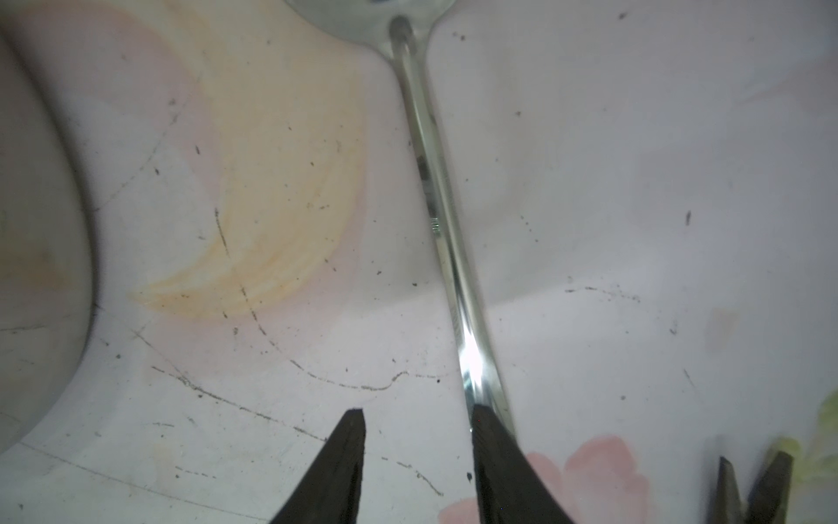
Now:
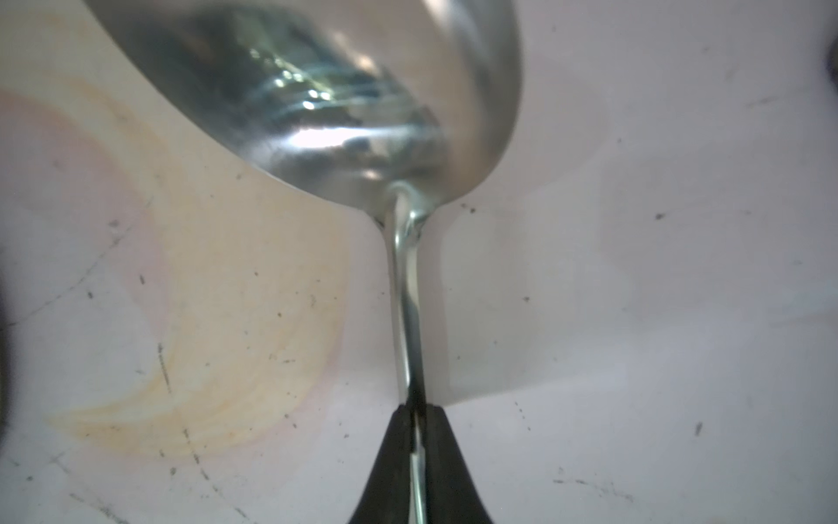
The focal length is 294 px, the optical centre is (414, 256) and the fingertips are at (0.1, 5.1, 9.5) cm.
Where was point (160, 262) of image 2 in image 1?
[211, 131]
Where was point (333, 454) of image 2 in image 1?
[369, 292]
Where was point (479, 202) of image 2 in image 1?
[466, 27]
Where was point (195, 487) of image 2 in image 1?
[255, 344]
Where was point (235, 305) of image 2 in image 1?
[275, 160]
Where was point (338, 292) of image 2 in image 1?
[359, 134]
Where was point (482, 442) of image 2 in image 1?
[497, 260]
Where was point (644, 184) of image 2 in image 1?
out of view
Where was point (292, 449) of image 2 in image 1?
[334, 293]
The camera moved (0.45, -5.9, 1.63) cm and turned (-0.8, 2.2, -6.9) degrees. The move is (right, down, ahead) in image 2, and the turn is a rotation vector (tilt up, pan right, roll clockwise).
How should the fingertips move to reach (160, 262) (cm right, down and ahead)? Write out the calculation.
In image 1: (211, 131)
Lens distortion: small
Without the rotation = (211, 131) rotated by (0.8, -2.2, 6.9) degrees = (210, 98)
Disparity in y = 98 − 262 = -164 px
Pixels from centre = 98 − 256 = -158 px
Depth = (focal length × move down − pixels from centre × move ahead) / disparity = (294 × (-5.9) − (-158) × 1.63) / (-164) = (-1734.6 − (-257.54)) / (-164) = -1477.06 / (-164) = 9.0 cm
Right of the camera = (x − centre x) × depth / focal length = (160 − 414) × 9.0 / 294 = -7.8 cm
Down from the camera = (y − centre y) × depth / focal length = (262 − 256) × 9.0 / 294 = 0.2 cm
Offset = (right, down, depth) − fingertips = (-7.8, 0.2, 9.0) − (0.1, 5.1, 9.5) = (-7.9, -4.9, -0.5) cm
Would closing now pinch that exact spot? no
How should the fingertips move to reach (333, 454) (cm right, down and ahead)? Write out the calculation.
In image 1: (369, 292)
Lens distortion: small
Without the rotation = (369, 292) rotated by (0.8, -2.2, 6.9) degrees = (354, 282)
Disparity in y = 282 − 454 = -172 px
Pixels from centre = 282 − 256 = 26 px
Depth = (focal length × move down − pixels from centre × move ahead) / disparity = (294 × (-5.9) − 26 × 1.63) / (-172) = (-1734.6 − 42.38) / (-172) = -1776.98 / (-172) = 10.3 cm
Right of the camera ≈ -2.9 cm
Down from the camera ≈ 6.5 cm
Offset = (right, down, depth) − fingertips = (-2.9, 6.5, 10.3) − (0.1, 5.1, 9.5) = (-3.0, 1.4, 0.8) cm
Would closing now pinch that exact spot? maybe
